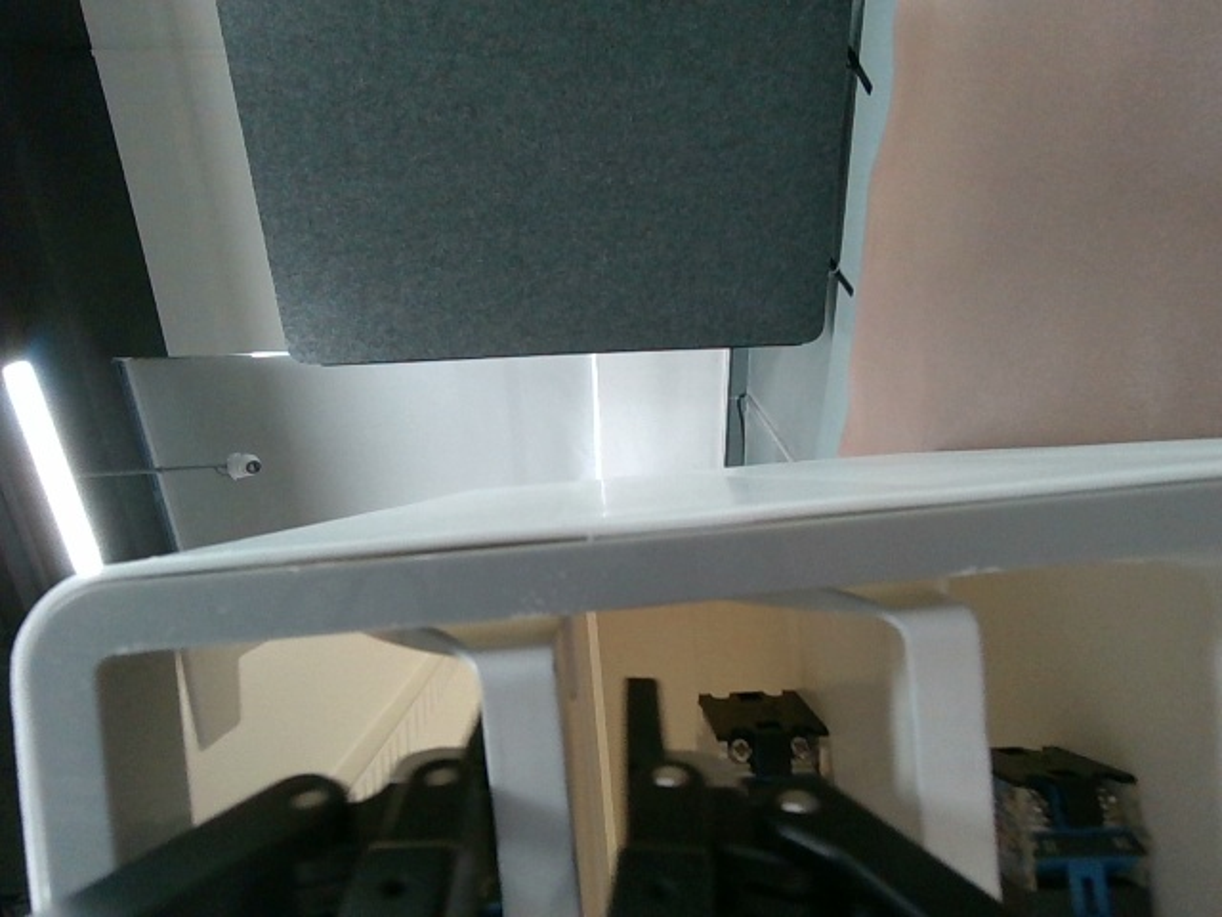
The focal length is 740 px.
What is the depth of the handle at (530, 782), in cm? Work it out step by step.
Actual size ~ 1.1 cm
Endpoints: (492, 787), (566, 778)
Size in pixels = sqrt((566 - 492)**2 + (787 - 778)**2) = 75 px
Depth = focal length * actual size / size in pixels = 740 * 1.1 / 75 = 10.9 cm
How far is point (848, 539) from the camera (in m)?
0.11
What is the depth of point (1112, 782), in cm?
17.7
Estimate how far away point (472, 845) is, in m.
0.11
